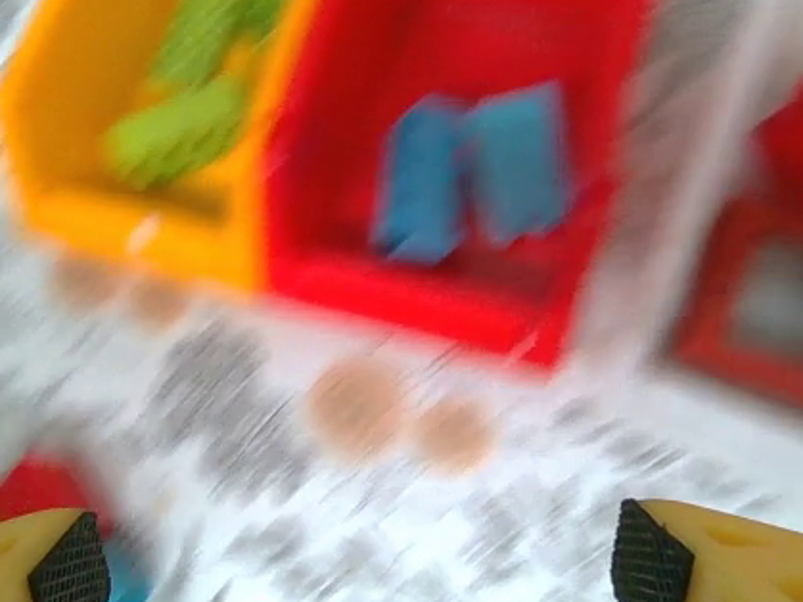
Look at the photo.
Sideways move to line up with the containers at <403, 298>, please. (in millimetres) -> To line the gripper up with the containers at <403, 298>, it needs to move 20 millimetres right.
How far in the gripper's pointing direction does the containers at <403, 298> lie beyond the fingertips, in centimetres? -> Moving straight along its axis, the tool tip reaches the level of the containers at <403, 298> after 17.8 centimetres.
